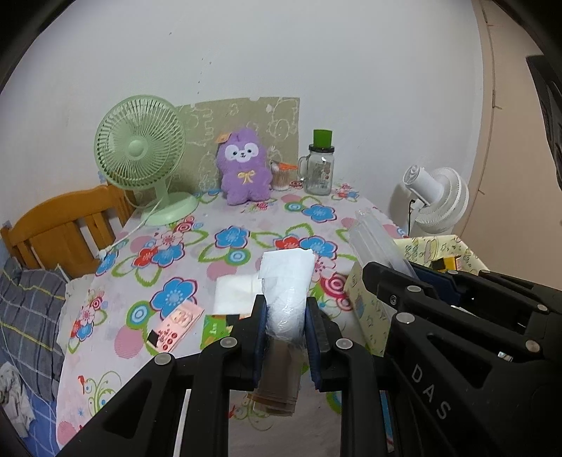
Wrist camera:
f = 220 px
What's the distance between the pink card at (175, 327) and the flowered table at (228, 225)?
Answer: 27.1 centimeters
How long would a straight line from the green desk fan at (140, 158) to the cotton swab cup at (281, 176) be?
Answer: 38.5 centimeters
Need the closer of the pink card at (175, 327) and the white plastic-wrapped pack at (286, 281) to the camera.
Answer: the white plastic-wrapped pack
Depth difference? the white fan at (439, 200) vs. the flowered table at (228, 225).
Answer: 17.5 centimeters
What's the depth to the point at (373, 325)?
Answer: 22.1 centimeters
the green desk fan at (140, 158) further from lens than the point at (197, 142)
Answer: nope
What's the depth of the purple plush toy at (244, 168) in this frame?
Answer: 52.5 centimeters
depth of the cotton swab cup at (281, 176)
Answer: 60.2 centimeters
